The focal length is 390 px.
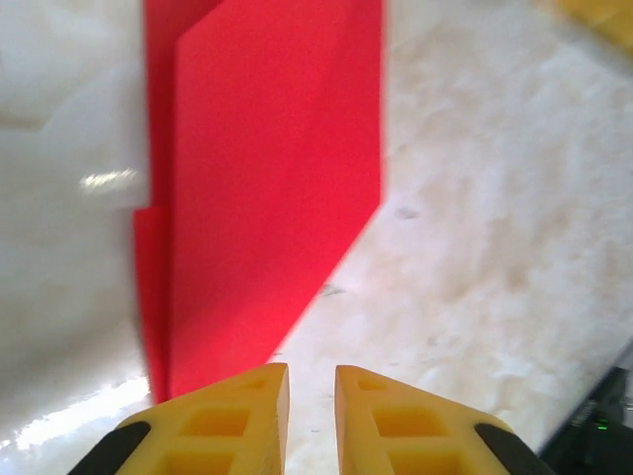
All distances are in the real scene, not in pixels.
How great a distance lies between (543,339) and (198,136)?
0.285m

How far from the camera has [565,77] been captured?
0.256 metres

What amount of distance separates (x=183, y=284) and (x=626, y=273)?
17.56 inches

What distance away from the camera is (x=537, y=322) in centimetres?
27.4

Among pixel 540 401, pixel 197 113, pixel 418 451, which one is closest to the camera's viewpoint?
pixel 418 451

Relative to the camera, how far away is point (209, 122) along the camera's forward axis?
0.118 m

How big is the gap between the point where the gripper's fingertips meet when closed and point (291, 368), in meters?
0.056

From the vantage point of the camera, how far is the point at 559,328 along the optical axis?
0.980 ft

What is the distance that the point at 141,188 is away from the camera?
109mm

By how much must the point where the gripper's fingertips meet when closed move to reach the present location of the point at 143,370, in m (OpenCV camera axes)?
(-0.050, 0.004, 0.021)

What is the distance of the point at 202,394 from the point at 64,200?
62 millimetres

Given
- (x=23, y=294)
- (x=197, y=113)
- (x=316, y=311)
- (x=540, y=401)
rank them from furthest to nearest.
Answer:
(x=540, y=401)
(x=316, y=311)
(x=197, y=113)
(x=23, y=294)

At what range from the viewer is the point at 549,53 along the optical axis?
0.784ft

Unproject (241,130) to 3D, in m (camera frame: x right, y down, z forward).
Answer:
(-0.022, -0.035, 0.125)

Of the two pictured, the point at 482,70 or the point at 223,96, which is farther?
the point at 482,70

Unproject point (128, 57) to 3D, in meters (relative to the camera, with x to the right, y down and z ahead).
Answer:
(-0.049, -0.049, 0.103)

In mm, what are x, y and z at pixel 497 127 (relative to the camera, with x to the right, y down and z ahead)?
(103, -63, 213)

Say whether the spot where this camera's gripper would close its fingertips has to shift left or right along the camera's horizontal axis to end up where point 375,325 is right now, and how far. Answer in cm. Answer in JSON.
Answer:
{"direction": "right", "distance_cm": 2.8}

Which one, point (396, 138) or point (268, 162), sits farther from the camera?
point (396, 138)

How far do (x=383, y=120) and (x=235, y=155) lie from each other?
0.069 metres

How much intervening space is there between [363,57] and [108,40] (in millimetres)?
91

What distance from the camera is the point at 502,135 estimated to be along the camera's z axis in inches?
8.57

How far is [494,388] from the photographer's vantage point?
24.7 cm

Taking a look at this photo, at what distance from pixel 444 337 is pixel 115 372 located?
16.0cm

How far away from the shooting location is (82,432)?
107 millimetres

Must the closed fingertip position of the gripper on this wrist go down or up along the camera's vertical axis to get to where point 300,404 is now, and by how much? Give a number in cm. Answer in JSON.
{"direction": "down", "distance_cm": 3.0}

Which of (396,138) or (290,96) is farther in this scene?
(396,138)
